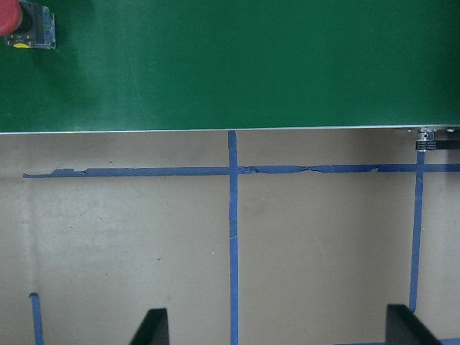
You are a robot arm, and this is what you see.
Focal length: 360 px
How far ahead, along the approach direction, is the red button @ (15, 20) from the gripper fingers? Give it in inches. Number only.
6.2
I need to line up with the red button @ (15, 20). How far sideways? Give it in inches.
left 8.1
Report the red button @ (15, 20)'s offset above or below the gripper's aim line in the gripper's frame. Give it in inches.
up 7.0
